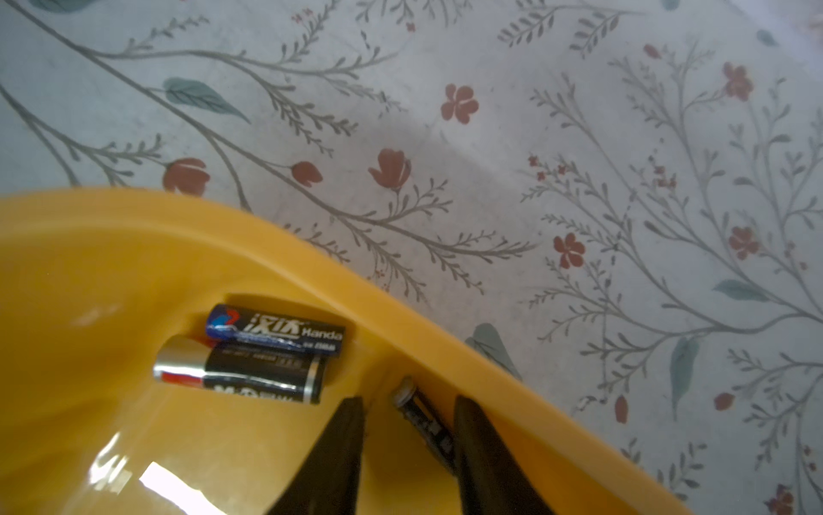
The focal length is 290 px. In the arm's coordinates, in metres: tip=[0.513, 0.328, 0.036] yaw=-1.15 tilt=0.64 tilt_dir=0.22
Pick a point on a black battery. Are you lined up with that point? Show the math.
Black battery: at (425, 426)
Spot straight below the gripper: (408, 412)
Error right in the picture ≈ 0.006 m
Error up in the picture ≈ -0.005 m
Picture right, in the arm's axes = (cos(yaw), sin(yaw)) = (cos(-1.15), sin(-1.15)) = (0.408, -0.913)
Picture up, in the arm's axes = (-sin(yaw), cos(yaw)) = (0.913, 0.408)
Move = error right × picture right + error up × picture up = 0.006 × (0.408, -0.913) + (-0.005) × (0.913, 0.408) = (-0.002, -0.008) m
Goal = tip + move = (0.513, 0.328) + (-0.002, -0.008) = (0.511, 0.320) m
Length of the move = √((-0.002)² + (-0.008)²) = 0.008 m
Lined up (within 0.02 m)? 0.008 < 0.02, so yes
